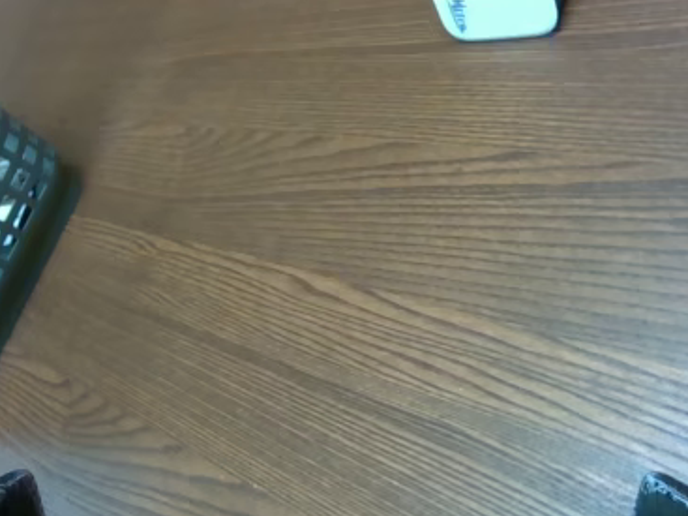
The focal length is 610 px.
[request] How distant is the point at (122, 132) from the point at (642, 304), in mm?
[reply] 587 mm
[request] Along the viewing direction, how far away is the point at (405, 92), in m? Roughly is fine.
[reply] 0.50 m
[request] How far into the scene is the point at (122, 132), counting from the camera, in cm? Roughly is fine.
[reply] 71 cm
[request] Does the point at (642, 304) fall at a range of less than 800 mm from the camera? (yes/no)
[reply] Yes
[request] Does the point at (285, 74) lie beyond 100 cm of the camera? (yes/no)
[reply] No
